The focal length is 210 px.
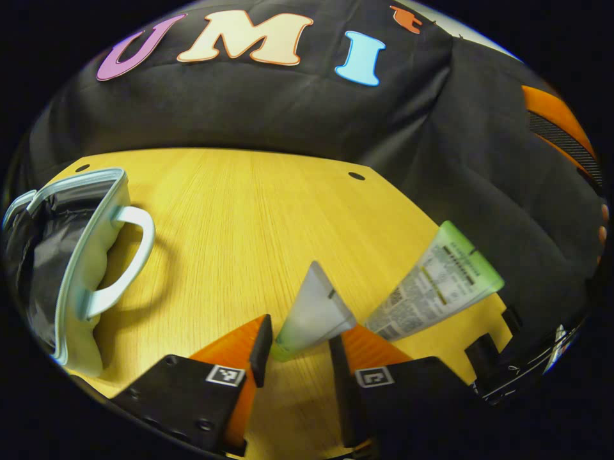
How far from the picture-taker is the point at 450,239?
0.098 meters

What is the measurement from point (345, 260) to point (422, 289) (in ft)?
0.501

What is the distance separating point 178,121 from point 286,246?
520 mm

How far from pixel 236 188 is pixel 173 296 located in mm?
248

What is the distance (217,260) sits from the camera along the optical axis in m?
0.209

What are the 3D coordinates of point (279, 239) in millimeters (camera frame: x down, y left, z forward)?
(14, 36, 266)

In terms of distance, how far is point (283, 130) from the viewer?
538 mm

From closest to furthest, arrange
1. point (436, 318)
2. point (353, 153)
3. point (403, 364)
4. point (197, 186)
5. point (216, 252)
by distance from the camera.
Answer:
point (403, 364) < point (436, 318) < point (216, 252) < point (197, 186) < point (353, 153)

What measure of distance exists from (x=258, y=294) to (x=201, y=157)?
429mm

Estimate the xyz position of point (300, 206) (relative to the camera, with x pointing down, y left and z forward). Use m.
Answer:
(-0.047, 0.010, 0.347)

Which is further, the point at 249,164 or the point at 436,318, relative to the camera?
the point at 249,164

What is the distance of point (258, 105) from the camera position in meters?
0.456

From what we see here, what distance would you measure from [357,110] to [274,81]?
0.274m

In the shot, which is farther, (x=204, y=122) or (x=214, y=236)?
(x=204, y=122)

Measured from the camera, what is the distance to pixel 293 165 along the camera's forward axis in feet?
1.657

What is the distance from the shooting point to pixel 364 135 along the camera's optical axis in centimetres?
60.6

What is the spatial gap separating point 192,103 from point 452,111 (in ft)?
2.891

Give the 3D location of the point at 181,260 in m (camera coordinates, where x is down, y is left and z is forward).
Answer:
(0.038, 0.138, 0.194)

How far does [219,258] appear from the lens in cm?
21.2

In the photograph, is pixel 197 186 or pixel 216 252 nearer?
pixel 216 252

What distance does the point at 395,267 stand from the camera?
0.901 feet

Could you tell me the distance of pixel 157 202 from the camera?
259 mm

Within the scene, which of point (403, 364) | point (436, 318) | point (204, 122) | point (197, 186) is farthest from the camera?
point (204, 122)
